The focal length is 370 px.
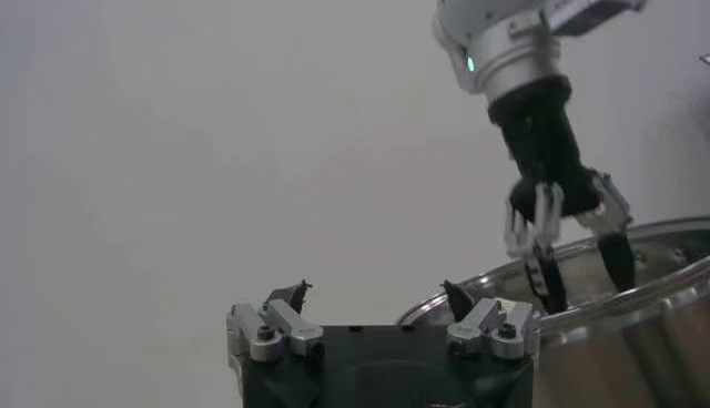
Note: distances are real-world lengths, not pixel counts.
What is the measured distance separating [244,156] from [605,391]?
1.999 feet

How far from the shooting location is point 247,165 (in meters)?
0.665

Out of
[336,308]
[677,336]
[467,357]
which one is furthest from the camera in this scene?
[336,308]

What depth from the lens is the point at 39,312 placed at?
588 mm

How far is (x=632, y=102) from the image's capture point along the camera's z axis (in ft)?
2.711

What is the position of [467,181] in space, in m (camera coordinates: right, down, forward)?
(0.217, -0.048, 0.714)

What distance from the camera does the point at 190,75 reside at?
0.674m

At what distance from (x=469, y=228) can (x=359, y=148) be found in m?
0.260

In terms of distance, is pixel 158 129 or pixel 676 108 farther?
pixel 676 108

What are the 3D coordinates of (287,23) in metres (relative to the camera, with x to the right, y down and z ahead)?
(-0.137, -0.359, 0.719)

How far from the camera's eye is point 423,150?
0.714 meters

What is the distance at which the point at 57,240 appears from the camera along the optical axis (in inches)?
23.83

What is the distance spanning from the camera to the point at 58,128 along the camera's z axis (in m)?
0.628

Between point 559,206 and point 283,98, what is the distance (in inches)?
22.22

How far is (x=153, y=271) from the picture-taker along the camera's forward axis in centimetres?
61.8

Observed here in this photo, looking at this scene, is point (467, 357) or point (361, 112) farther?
point (361, 112)

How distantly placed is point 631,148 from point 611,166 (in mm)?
77

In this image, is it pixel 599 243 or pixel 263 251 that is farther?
pixel 263 251

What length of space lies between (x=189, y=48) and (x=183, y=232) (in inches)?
13.62

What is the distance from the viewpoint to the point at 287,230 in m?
0.655

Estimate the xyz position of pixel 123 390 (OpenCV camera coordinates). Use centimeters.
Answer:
(-37.9, 30.1, 58.7)

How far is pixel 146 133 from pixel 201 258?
24.5 cm

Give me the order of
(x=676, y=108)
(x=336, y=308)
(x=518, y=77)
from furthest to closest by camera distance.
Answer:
(x=676, y=108), (x=336, y=308), (x=518, y=77)
